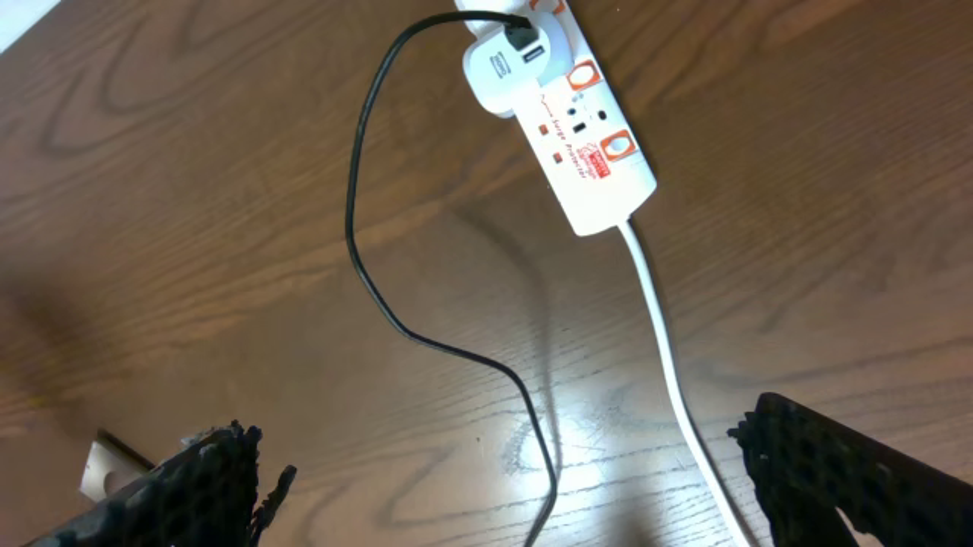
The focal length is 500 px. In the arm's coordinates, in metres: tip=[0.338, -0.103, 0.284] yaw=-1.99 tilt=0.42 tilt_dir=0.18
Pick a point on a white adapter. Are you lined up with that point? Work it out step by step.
White adapter: at (535, 76)
Spot straight below the gripper: (578, 283)
Gap right in the image ≈ -0.026 m
Gap up in the image ≈ 0.141 m
Image right, in the arm's axes = (cos(yaw), sin(yaw)) = (cos(-1.99), sin(-1.99)) = (-0.407, -0.913)
Image up, in the arm's axes = (-sin(yaw), cos(yaw)) = (0.913, -0.407)
Move = gap right · image right + gap up · image up = -0.026 · (-0.407, -0.913) + 0.141 · (0.913, -0.407) = (0.139, -0.034) m
New position = tip + move = (0.338, -0.103) + (0.139, -0.034) = (0.477, -0.137) m
Length of the move = √(0.139² + (-0.034)²) = 0.143 m
Lined up (within 0.02 m)? 0.143 ≥ 0.02, so no
